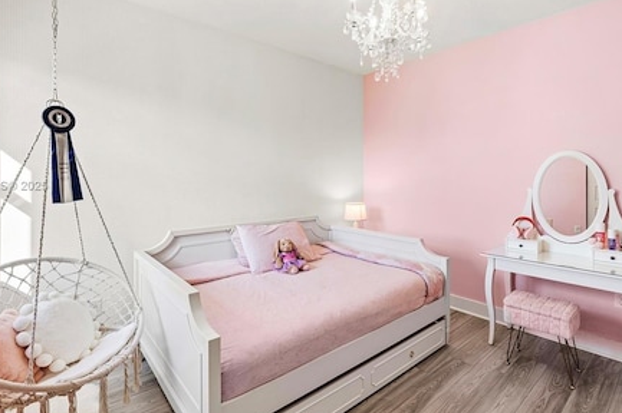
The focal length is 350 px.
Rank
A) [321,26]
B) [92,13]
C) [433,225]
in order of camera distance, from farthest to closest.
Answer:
1. [433,225]
2. [321,26]
3. [92,13]

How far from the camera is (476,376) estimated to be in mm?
2387

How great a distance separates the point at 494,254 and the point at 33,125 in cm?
346

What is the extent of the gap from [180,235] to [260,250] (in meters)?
0.66

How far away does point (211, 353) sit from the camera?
1.50 m

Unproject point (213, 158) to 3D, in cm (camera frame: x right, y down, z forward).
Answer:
(-86, -44, 312)

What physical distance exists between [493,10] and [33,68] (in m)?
3.36

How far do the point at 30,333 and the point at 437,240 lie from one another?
129 inches

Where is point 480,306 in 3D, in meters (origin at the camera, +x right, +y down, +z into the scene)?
(1.64, 0.95, 3.32)

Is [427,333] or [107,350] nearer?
[107,350]

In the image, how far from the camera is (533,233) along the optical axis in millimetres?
2864

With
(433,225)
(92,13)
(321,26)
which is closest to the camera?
(92,13)

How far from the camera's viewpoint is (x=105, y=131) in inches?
102

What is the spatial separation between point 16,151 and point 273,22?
6.86 feet

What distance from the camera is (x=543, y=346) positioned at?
2755 mm

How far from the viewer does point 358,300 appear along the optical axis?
7.16 feet

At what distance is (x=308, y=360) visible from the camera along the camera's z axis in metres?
1.86

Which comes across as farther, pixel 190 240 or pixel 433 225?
pixel 433 225

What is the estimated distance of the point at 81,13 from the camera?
2.44 m

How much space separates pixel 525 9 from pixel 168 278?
3212mm

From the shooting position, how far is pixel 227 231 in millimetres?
3151

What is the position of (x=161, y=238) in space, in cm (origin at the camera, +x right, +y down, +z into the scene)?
(-121, 25, 291)

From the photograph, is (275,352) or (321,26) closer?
(275,352)
